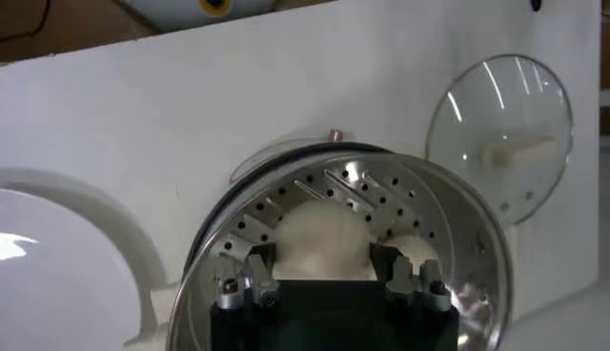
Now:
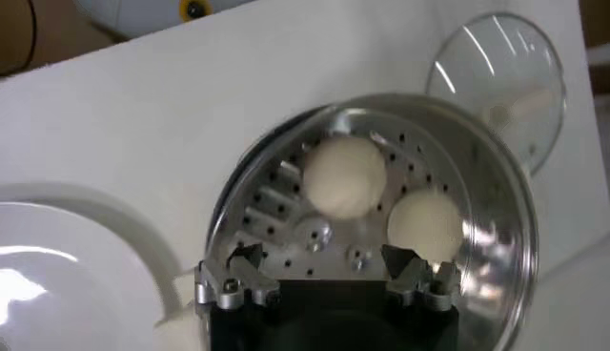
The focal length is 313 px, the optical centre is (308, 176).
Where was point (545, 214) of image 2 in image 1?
[532, 259]
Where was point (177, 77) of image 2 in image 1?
[182, 82]
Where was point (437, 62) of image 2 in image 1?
[449, 93]
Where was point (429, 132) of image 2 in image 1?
[423, 180]
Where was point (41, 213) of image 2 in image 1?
[29, 202]
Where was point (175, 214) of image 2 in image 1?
[163, 216]
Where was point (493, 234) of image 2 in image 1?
[471, 288]
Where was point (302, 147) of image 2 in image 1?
[295, 182]
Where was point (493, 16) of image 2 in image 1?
[514, 56]
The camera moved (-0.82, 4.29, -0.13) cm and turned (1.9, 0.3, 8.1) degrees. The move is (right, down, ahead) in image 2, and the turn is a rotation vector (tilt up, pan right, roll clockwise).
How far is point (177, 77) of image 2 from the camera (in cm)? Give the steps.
Match in image 1: (182, 82)
Lens distortion: small
With the camera's turn undone = (182, 82) rotated by (-1.9, -0.3, -8.1) degrees = (170, 112)
Disparity in y = 112 − 77 = 35 px
Pixels from centre = 112 − 176 = -64 px
Depth = (focal length × move down − pixels from centre × move ahead) ÷ disparity = (313 × 4.29 − (-64) × (-0.13)) ÷ 35 = (1342.77 − 8.32) ÷ 35 = 1334.45 ÷ 35 = 38.1 cm
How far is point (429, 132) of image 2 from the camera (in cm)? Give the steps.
Match in image 1: (423, 180)
Lens distortion: small
With the camera's turn undone = (423, 180) rotated by (-1.9, -0.3, -8.1) degrees = (421, 174)
Disparity in y = 174 − 132 = 42 px
Pixels from centre = 174 − 176 = -2 px
Depth = (focal length × move down − pixels from centre × move ahead) ÷ disparity = (313 × 4.29 − (-2) × (-0.13)) ÷ 42 = (1342.77 − 0.26) ÷ 42 = 1342.51 ÷ 42 = 32.0 cm
